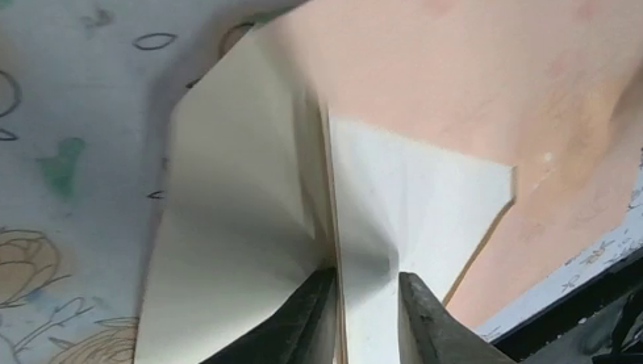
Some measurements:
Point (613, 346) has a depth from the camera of 327 mm.
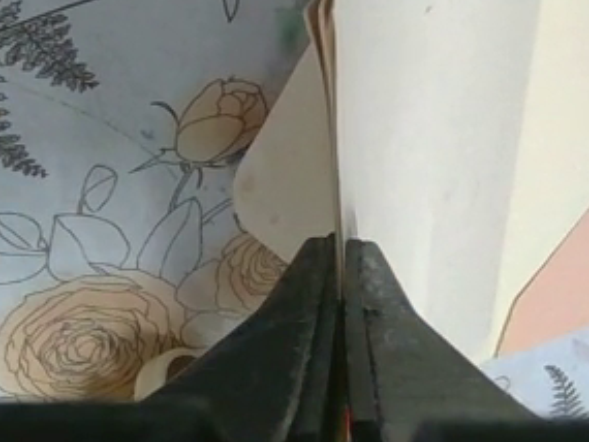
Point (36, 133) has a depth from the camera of 154 mm.
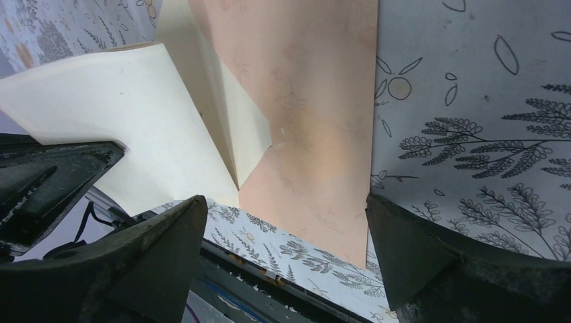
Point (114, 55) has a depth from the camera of 144 mm.
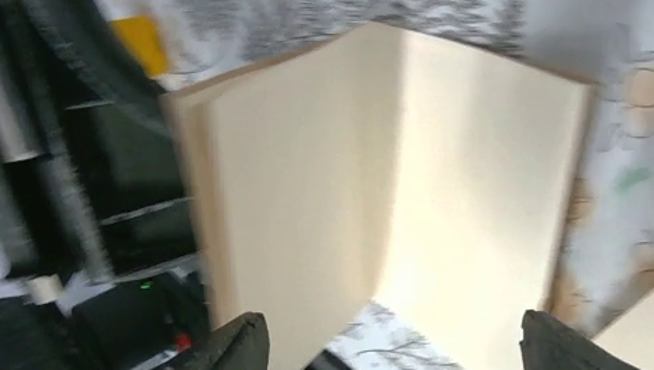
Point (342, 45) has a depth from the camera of 218 mm.
